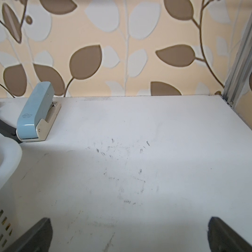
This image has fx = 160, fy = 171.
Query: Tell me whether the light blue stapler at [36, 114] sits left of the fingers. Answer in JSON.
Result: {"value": true}
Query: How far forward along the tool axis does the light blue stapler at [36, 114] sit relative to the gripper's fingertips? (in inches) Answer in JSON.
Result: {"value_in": 9.0}
